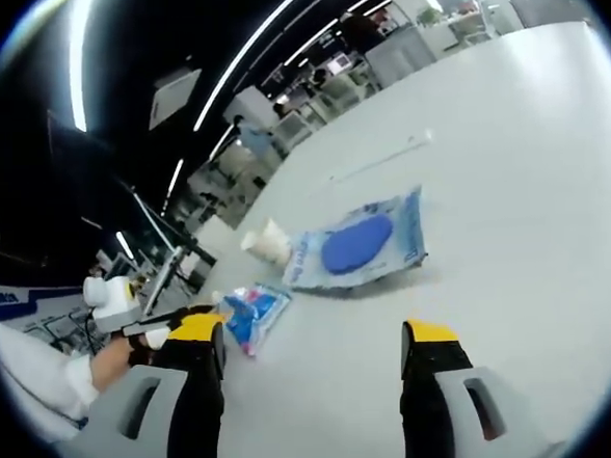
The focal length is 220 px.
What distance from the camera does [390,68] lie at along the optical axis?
1.086 m

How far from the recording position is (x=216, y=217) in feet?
6.986

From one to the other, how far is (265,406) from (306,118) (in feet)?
10.542

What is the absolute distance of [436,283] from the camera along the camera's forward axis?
16.4cm

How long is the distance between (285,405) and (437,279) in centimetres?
20.0

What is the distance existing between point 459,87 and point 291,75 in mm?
3374

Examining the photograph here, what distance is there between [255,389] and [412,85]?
0.853 m

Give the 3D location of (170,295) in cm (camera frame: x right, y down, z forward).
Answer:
(-118.1, 58.8, 160.8)

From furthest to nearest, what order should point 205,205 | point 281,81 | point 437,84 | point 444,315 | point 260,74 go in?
1. point 205,205
2. point 260,74
3. point 281,81
4. point 437,84
5. point 444,315

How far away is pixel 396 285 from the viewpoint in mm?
196

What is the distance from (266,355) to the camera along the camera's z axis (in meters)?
0.256

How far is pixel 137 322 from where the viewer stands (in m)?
0.209

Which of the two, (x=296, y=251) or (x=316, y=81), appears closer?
(x=296, y=251)

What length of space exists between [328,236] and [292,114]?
2836 millimetres

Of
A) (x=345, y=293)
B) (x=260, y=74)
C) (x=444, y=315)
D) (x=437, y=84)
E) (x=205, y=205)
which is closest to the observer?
(x=444, y=315)

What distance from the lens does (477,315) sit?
0.117 metres

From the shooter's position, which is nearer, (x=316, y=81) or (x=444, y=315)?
(x=444, y=315)

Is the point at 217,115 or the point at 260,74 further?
the point at 217,115

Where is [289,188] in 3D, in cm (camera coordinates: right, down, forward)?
(-5.1, -12.9, 69.0)

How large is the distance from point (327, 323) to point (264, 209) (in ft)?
1.888

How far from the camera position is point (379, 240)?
23.0 centimetres

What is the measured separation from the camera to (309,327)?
0.791 feet

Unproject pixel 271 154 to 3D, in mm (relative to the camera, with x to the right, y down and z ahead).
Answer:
(-594, -1315, 3684)
